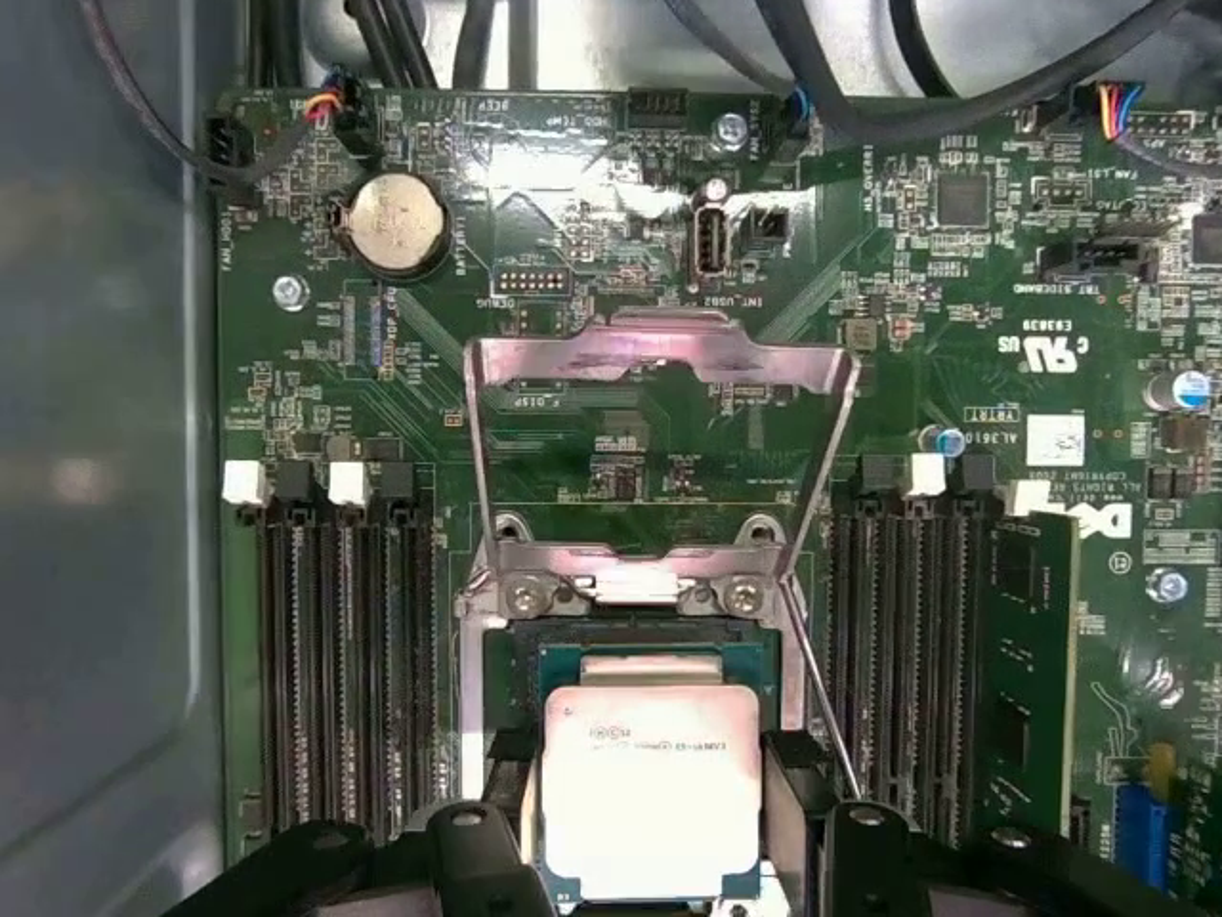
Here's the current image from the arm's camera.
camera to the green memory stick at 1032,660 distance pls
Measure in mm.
149 mm from the camera.
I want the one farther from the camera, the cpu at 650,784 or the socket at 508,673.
It would be the socket.
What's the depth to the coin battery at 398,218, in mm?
The coin battery at 398,218 sits about 160 mm away.
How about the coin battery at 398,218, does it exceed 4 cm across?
No
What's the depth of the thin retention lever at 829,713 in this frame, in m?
0.17 m.
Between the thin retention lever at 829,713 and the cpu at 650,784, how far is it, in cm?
Close to 5 cm.
